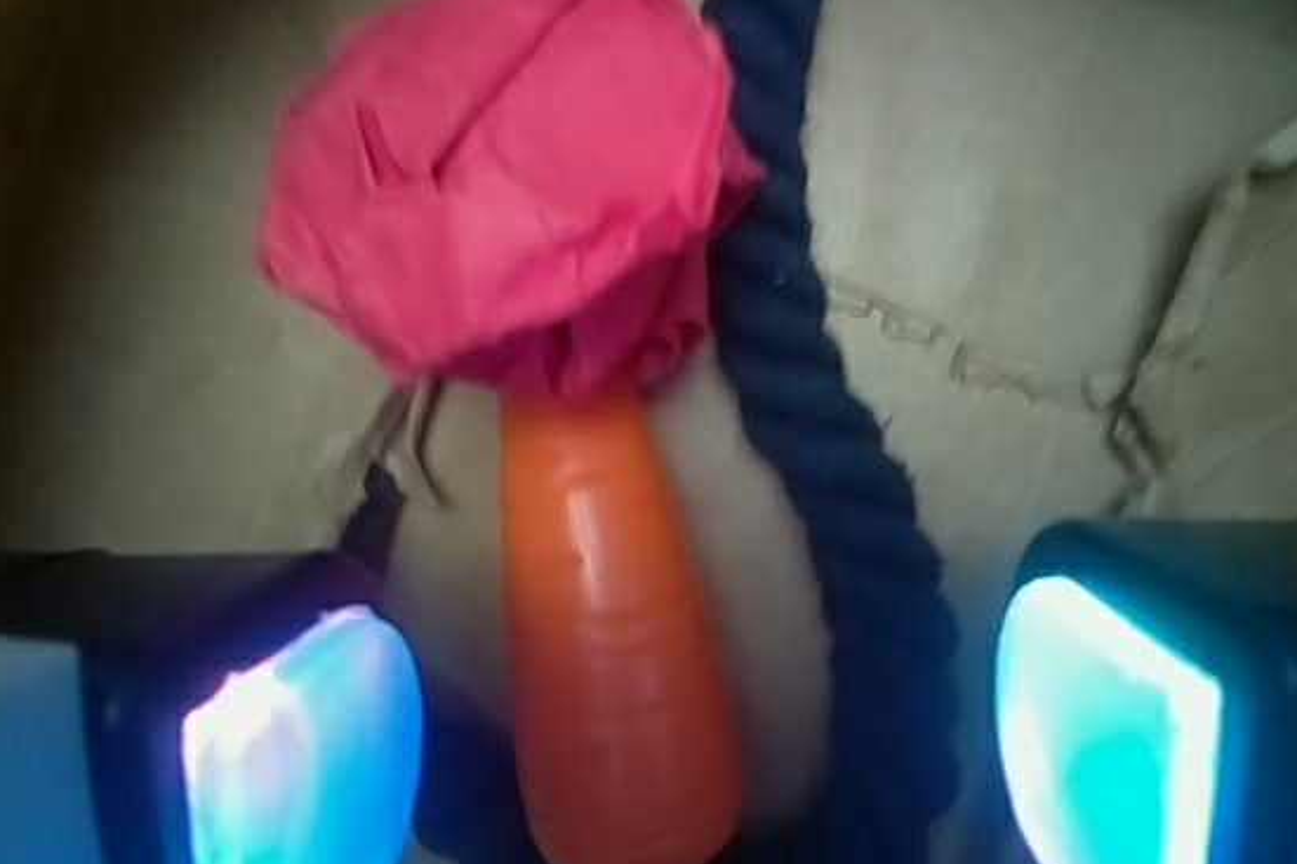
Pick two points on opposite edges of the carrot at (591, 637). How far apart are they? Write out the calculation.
Real size ≈ 2.5 cm
Edges: (510, 646), (709, 626)
Size in the image = √((709 - 510)² + (646 - 626)²) = 200 px
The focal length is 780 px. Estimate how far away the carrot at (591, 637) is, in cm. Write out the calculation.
Distance from the camera = focal length × real size / size in the image = 780 × 2.5 / 200 = 9.8 cm
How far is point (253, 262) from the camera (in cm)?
12.2
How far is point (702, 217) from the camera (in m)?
0.07
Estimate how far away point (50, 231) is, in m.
0.12
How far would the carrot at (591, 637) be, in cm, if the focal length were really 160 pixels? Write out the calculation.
Distance from the camera = focal length × real size / size in the image = 160 × 2.5 / 200 = 2.0 cm
